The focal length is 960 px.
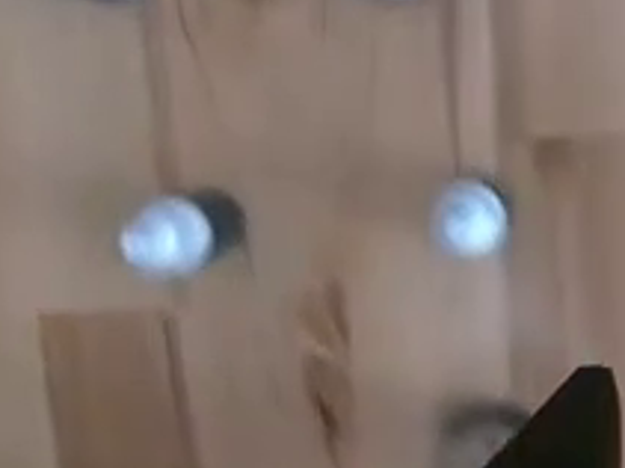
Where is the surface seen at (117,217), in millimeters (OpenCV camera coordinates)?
(-51, -4, 289)

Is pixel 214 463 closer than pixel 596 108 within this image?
No

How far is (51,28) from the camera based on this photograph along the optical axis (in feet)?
0.940

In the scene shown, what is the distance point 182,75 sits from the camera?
0.279 m

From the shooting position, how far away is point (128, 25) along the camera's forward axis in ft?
0.921

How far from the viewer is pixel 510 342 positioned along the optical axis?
10.39 inches

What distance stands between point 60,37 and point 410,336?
4.90 inches

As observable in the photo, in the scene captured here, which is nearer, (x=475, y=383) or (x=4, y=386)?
(x=475, y=383)

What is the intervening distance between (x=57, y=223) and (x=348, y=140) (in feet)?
0.278

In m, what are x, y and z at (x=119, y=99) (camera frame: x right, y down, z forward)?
(-0.050, -0.037, 0.284)

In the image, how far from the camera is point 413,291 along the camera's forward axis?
0.269m

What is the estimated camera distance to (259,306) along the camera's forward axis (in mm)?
281

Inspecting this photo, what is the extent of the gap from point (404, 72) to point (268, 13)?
40 mm

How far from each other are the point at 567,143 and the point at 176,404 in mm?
133

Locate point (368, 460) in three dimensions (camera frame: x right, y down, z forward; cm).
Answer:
(1.7, 6.5, 27.9)

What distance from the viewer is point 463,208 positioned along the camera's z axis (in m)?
0.229

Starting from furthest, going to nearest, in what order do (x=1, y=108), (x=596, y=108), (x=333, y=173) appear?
1. (x=1, y=108)
2. (x=333, y=173)
3. (x=596, y=108)

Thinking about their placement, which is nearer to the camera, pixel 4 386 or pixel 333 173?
pixel 333 173

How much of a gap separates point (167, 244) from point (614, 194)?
115 mm

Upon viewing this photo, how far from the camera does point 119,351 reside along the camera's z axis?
29.3cm

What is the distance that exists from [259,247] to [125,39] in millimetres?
66

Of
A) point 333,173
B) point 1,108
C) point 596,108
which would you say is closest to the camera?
point 596,108

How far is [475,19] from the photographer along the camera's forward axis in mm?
256
